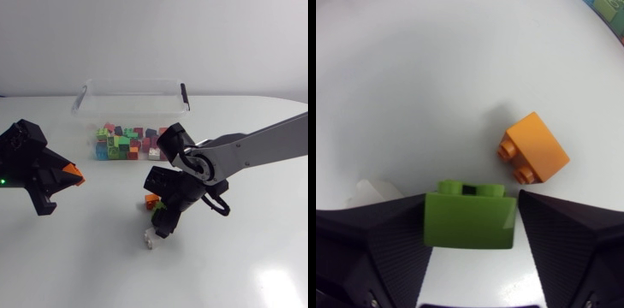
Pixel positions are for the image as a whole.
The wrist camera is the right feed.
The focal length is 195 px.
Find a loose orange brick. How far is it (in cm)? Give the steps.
Position in the image: (534, 151)
Opposite edges: (511, 125), (550, 178)
Size in the image = √((550 - 511)² + (178 - 125)²) = 66 px
Real size ≈ 3.1 cm
Distance from the camera = focal length × real size / size in the image = 195 × 3.1 / 66 = 9.2 cm
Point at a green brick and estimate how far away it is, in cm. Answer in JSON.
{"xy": [471, 221], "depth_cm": 6.9}
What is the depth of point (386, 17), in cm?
15.0
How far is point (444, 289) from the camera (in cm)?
10.0
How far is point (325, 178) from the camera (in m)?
0.112
